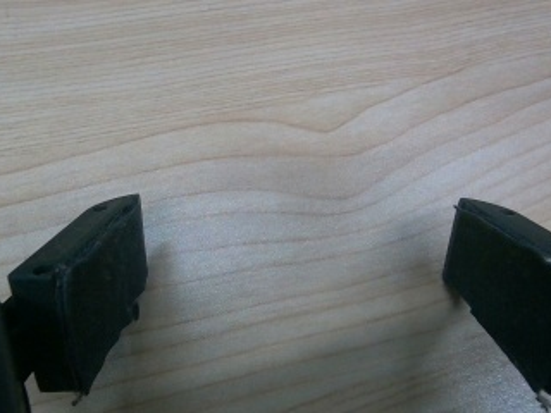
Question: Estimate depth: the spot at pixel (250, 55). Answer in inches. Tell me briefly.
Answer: The spot at pixel (250, 55) appears at a camera distance of 6.5 inches.

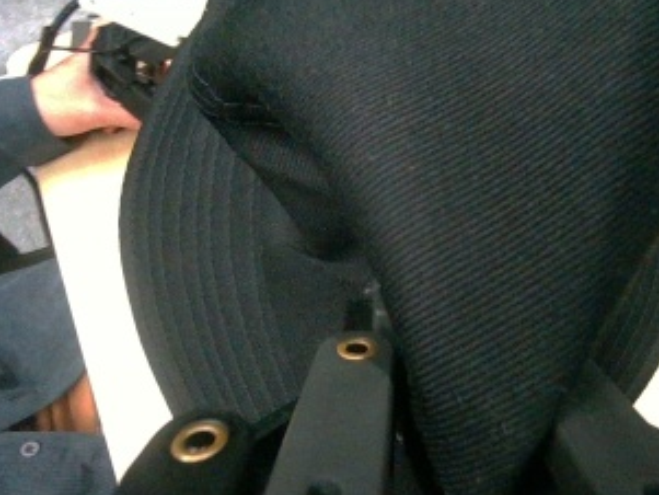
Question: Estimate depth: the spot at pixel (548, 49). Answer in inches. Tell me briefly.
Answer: The spot at pixel (548, 49) appears at a camera distance of 2.5 inches.

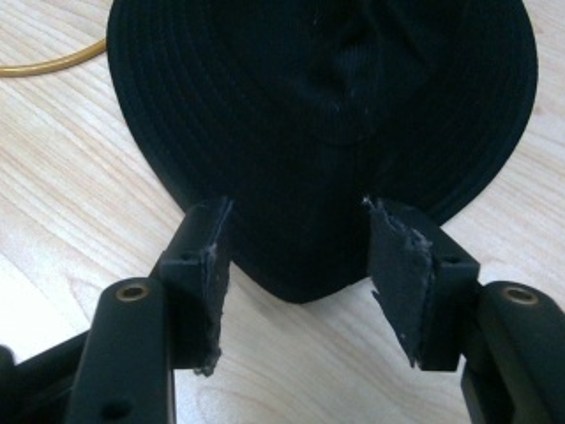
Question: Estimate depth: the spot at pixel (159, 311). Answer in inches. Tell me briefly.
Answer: The spot at pixel (159, 311) appears at a camera distance of 2.5 inches.

